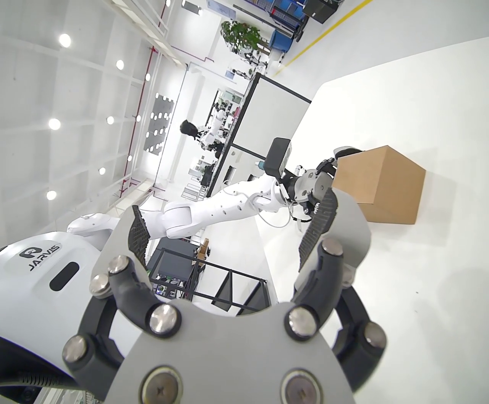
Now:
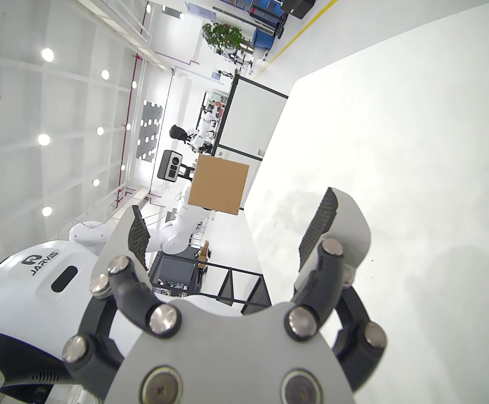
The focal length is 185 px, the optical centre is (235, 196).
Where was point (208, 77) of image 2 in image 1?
[221, 75]
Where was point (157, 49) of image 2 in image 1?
[173, 43]
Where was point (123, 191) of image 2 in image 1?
[128, 182]
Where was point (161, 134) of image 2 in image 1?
[170, 128]
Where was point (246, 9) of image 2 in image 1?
[267, 9]
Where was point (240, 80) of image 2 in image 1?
[261, 79]
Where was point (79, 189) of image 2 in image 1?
[85, 176]
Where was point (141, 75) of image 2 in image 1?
[155, 68]
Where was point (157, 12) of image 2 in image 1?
[177, 6]
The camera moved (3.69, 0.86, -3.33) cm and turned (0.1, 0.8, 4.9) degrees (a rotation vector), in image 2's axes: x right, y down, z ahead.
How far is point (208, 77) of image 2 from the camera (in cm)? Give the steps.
In image 1: (221, 75)
Lens distortion: small
Corrected for the turn = (221, 75) rotated by (-0.1, -0.8, -4.9) degrees = (208, 77)
Disparity in x = 208 - 208 = 0 px, too small to triangulate
Depth by eye ~ 561.6 cm
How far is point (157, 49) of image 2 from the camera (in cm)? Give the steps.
In image 1: (173, 43)
Lens distortion: too large to triangulate
Depth by eye ~ 534.2 cm
